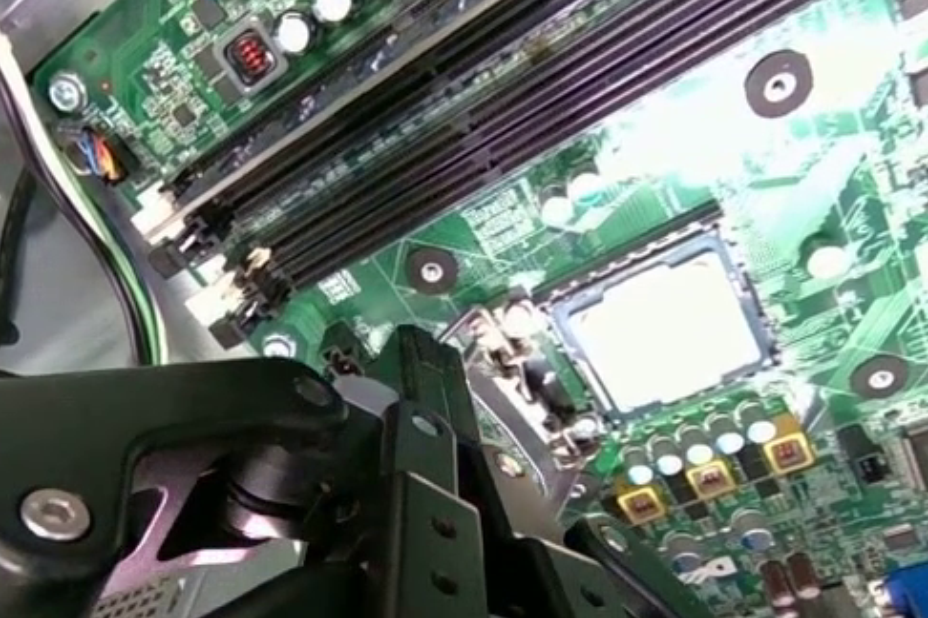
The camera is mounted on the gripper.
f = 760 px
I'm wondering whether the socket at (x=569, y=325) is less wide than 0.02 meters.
no
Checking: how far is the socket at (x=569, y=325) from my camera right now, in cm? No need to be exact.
approx. 17 centimeters
